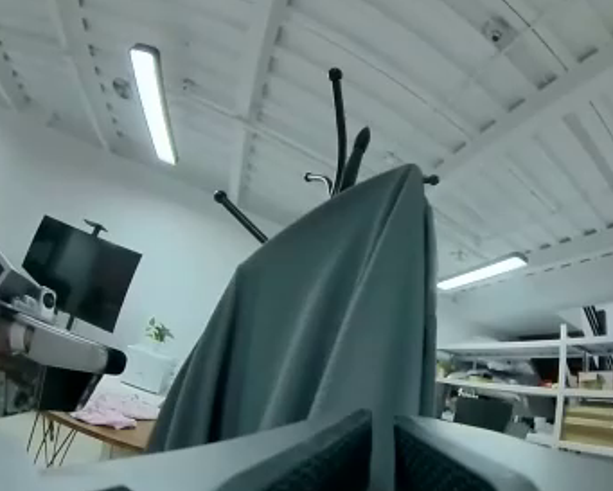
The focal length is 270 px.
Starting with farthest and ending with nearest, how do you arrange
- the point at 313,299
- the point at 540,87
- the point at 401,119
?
the point at 401,119
the point at 540,87
the point at 313,299

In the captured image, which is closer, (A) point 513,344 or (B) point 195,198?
(A) point 513,344

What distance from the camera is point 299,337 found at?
0.663ft

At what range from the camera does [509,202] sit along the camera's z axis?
1.890 m

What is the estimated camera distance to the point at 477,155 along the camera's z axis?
1492 millimetres

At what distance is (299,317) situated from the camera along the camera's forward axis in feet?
0.707

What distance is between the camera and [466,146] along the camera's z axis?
1630mm

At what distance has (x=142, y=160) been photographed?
3384mm

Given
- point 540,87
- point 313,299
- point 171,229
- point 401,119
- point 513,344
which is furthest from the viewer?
point 171,229

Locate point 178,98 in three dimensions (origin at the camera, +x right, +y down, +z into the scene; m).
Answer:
(-1.146, -1.271, 2.262)

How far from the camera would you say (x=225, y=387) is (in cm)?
23.2

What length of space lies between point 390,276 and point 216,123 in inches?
106.26

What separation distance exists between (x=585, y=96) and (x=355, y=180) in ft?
4.704

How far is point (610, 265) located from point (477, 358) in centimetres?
211.6

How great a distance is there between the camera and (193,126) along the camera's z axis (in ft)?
8.592

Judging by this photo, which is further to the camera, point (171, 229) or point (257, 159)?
point (171, 229)

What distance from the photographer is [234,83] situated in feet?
6.589

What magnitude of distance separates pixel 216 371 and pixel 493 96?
6.058 ft

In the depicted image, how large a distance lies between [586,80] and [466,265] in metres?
2.669

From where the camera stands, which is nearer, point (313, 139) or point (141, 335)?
point (313, 139)

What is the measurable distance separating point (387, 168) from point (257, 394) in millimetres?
2254

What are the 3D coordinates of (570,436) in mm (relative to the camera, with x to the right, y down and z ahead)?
(1852, 1392, 1068)

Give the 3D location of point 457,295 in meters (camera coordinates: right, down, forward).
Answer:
(2.358, 0.774, 3.771)
